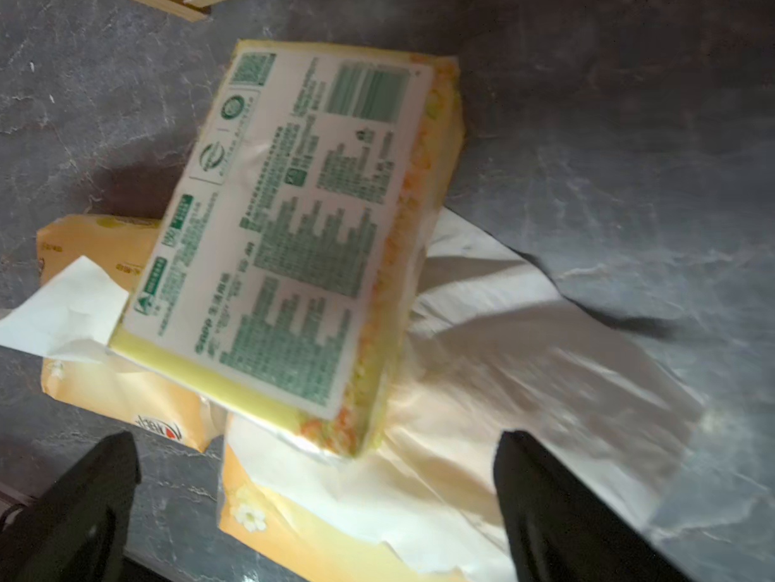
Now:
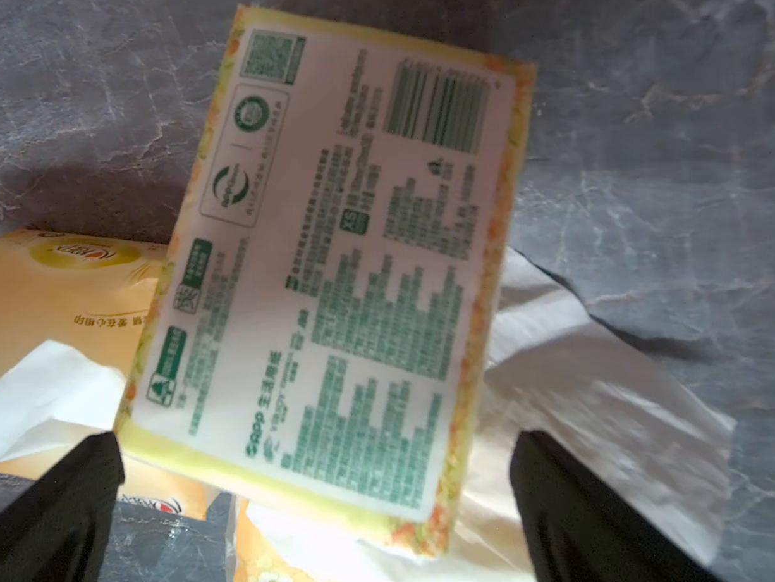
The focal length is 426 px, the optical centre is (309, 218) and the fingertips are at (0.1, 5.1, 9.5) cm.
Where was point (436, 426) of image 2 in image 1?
[345, 337]
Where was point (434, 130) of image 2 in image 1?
[363, 108]
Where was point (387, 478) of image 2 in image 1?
[300, 377]
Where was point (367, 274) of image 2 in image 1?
[301, 215]
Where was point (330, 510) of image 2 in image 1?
[254, 400]
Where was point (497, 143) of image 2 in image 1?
[414, 115]
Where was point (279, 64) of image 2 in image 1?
[256, 73]
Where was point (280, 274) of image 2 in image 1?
[237, 216]
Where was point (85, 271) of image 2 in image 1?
[128, 231]
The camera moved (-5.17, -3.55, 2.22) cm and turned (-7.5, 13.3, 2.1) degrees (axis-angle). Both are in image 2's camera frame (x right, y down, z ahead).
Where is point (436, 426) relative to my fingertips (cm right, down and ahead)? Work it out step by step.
Same point in image 1: (345, 337)
Lens distortion: small
Without the rotation = (345, 337) rotated by (7.5, -13.3, -2.1) degrees = (249, 279)
Shift in x = 249 - 436 = -187 px
Pixels from centre = 249 - 309 = -60 px
Depth = (focal length * move right - pixels from centre * move ahead) / shift = (426 * (-5.17) - (-60) * 2.22) / (-187) = (-2202.42 - (-133.2)) / (-187) = -2069.22 / (-187) = 11.1 cm
Right of the camera ≈ 3.3 cm
Down from the camera ≈ 5.1 cm
From the fingertips = (right, down, depth) - fingertips = (3.3, 5.1, 11.1) - (0.1, 5.1, 9.5) = (3.2, 0.0, 1.6) cm
If I closed now, would that point be between the fingertips? maybe
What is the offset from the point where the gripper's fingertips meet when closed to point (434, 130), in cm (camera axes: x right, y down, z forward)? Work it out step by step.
Same point in image 1: (363, 108)
Lens distortion: small
Without the rotation = (363, 108) rotated by (7.5, -13.3, -2.1) degrees = (258, 46)
Shift in x = 258 - 434 = -176 px
Pixels from centre = 258 - 309 = -51 px
Depth = (focal length * move right - pixels from centre * move ahead) / shift = (426 * (-5.17) - (-51) * 2.22) / (-176) = (-2202.42 - (-113.22)) / (-176) = -2089.2 / (-176) = 11.9 cm
Right of the camera ≈ 3.5 cm
Down from the camera ≈ -2.3 cm
From the fingertips = (right, down, depth) - fingertips = (3.5, -2.3, 11.9) - (0.1, 5.1, 9.5) = (3.4, -7.4, 2.4) cm
If I closed now, would that point be between the fingertips? no
